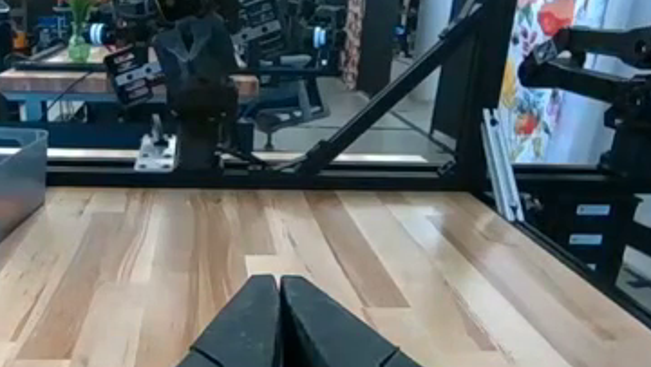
distance camera the point at (x=214, y=197)
Answer:
0.715 meters
Give me the range from the camera to the point at (x=17, y=87).
Answer:
1.609 meters
So how far away from us is the point at (x=198, y=187) in this picture?
Answer:
0.748 meters
How far is it from the point at (x=17, y=87) over to the point at (x=565, y=138)?
Answer:
2.717 meters
Please compute the straight-line distance between the point at (x=181, y=232) and the point at (x=62, y=219).
Answer:
0.137 meters
Tell me the distance from the viewpoint to the point at (x=331, y=362).
Answer:
0.071 meters
Which one is less deep in the scene, the point at (x=565, y=138) or the point at (x=62, y=219)?
Answer:
the point at (x=62, y=219)
How far is the point at (x=181, y=232) from where the picture was taken?
Answer:
0.608 meters
